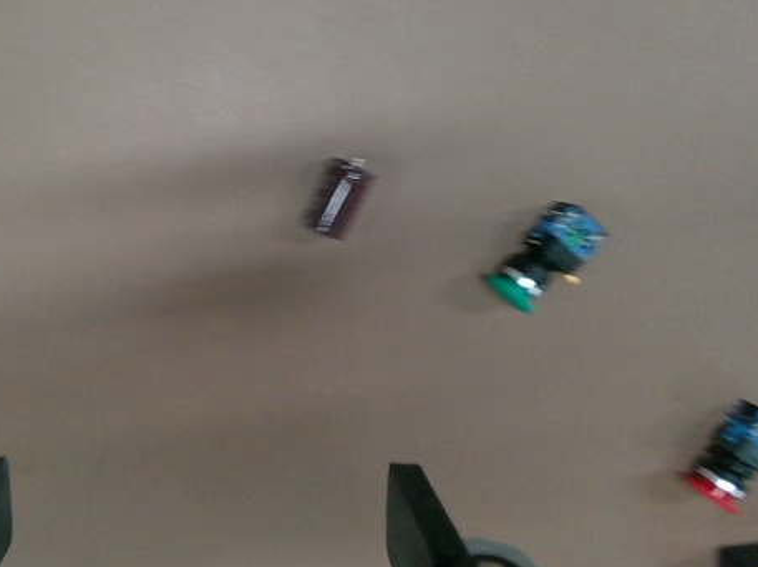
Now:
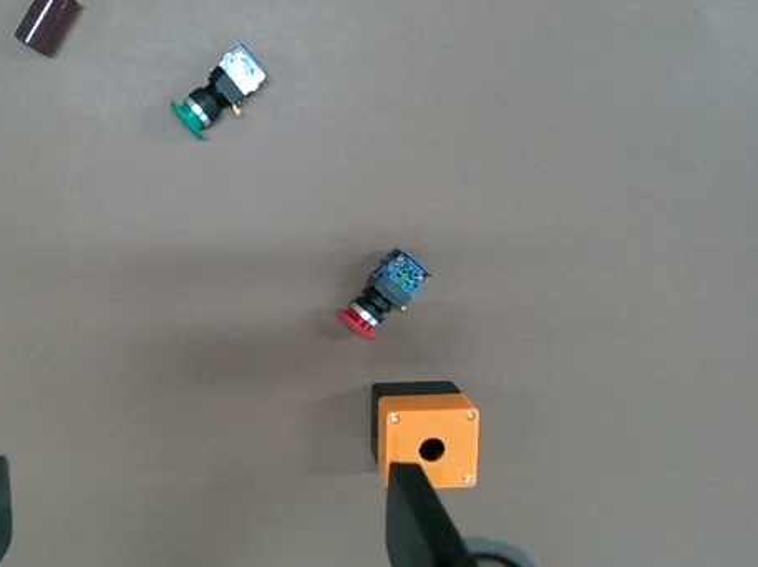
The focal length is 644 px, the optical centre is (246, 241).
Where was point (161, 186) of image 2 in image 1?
[470, 362]
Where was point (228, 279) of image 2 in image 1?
[548, 452]
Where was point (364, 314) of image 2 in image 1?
[721, 483]
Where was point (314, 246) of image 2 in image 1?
[646, 406]
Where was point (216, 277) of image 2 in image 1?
[535, 452]
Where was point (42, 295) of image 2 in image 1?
[338, 493]
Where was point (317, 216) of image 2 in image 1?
[649, 373]
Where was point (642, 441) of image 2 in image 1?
out of view
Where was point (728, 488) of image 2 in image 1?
out of view
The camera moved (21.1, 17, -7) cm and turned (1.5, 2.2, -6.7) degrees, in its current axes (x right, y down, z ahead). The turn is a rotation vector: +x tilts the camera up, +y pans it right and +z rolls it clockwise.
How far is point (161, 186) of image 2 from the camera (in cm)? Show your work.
In image 1: (470, 362)
Lens distortion: small
With the camera's turn undone = (470, 362) rotated by (-1.5, -2.2, 6.7) degrees = (427, 402)
Shift in x = 427 − 161 = 266 px
Pixels from centre = 427 − 246 = 181 px
Depth = (focal length × move right − pixels from centre × move ahead) / shift = (644 × 21.1 − 181 × (-7)) / 266 = (13588.4 − (-1267)) / 266 = 14855.4 / 266 = 55.8 cm
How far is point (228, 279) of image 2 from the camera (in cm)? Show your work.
In image 1: (548, 452)
Lens distortion: small
With the camera's turn undone = (548, 452) rotated by (-1.5, -2.2, 6.7) degrees = (494, 499)
Shift in x = 494 − 228 = 266 px
Pixels from centre = 494 − 246 = 248 px
Depth = (focal length × move right − pixels from centre × move ahead) / shift = (644 × 21.1 − 248 × (-7)) / 266 = (13588.4 − (-1736)) / 266 = 15324.4 / 266 = 57.6 cm
